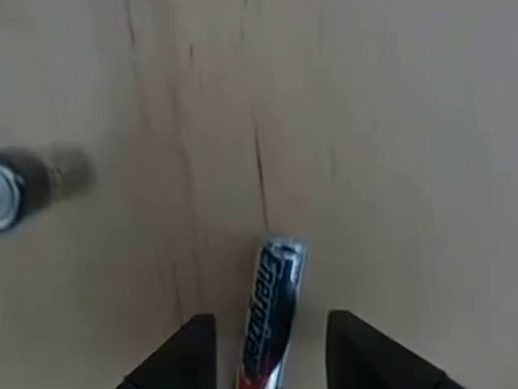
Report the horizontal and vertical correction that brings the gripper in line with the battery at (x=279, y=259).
right: 0 centimetres / up: 2 centimetres
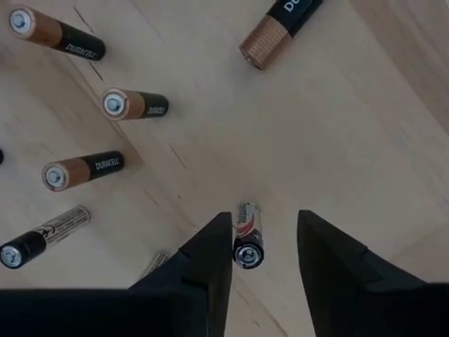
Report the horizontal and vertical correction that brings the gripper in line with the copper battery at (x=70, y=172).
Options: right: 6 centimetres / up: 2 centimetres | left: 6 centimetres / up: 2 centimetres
left: 6 centimetres / up: 2 centimetres
